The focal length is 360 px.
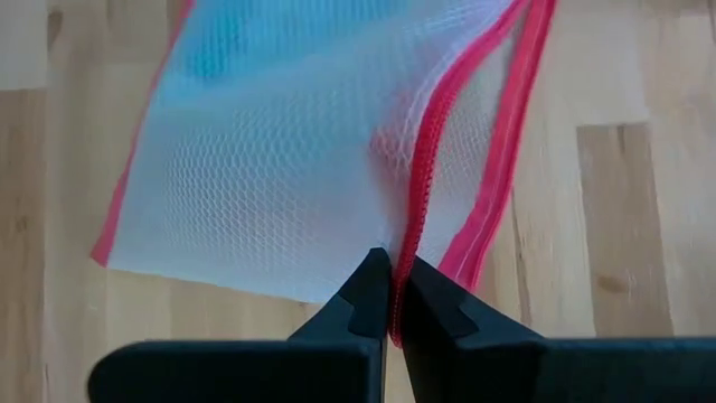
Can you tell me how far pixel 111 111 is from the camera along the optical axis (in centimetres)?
24.8

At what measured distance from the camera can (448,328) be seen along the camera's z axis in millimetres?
62

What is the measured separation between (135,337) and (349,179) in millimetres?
176

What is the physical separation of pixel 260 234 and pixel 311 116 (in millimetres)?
78

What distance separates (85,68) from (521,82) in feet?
0.969

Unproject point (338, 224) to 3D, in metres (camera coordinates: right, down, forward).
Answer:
(-0.012, 0.013, 0.217)

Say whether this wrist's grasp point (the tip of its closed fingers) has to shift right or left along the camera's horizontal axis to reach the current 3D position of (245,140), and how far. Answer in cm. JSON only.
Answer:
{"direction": "left", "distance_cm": 7.9}

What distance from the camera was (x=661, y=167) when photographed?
220mm

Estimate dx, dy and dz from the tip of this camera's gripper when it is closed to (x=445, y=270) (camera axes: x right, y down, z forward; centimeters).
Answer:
(4.2, 2.2, 11.2)

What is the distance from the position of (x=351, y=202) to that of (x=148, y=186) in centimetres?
13.4

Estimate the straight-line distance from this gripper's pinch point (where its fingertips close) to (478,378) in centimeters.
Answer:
6.0

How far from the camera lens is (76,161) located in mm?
247

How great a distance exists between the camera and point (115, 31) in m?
0.252

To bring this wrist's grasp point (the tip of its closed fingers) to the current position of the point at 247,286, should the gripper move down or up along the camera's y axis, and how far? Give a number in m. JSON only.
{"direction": "down", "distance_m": 0.034}

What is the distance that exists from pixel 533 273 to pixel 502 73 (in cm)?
12.5

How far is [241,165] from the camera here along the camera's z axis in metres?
0.219

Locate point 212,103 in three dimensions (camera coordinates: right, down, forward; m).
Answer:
(-0.092, -0.062, 0.227)

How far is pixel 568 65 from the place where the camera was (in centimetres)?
22.8

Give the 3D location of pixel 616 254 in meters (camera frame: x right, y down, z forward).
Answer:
(0.156, 0.031, 0.217)

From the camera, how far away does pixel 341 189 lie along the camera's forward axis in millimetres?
214

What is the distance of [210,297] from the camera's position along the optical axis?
0.235 m

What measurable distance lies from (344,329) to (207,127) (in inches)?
7.83
